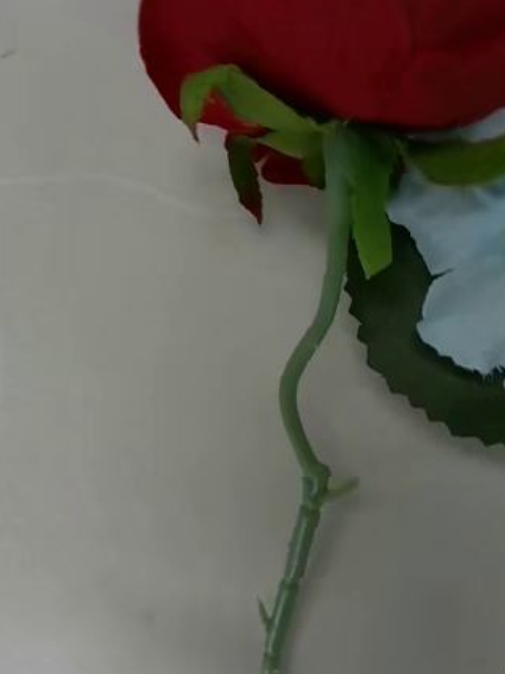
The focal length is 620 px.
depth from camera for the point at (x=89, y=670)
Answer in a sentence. The depth of the point at (x=89, y=670) is 21.3cm.
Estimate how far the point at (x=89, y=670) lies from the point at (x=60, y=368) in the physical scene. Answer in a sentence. A string stretched from the point at (x=60, y=368) to the point at (x=89, y=670) would measure 11.3cm.
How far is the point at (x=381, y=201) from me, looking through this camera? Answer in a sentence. In camera coordinates, the point at (x=381, y=201) has a depth of 13.5cm.
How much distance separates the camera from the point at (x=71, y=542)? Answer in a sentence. The estimated depth of the point at (x=71, y=542) from the camera is 20.2cm.
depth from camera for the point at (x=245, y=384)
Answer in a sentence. The point at (x=245, y=384) lies at roughly 18.6cm from the camera.
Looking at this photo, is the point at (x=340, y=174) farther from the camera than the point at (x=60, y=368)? No.
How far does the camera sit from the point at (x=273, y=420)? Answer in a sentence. The point at (x=273, y=420) lies at roughly 18.8cm from the camera.
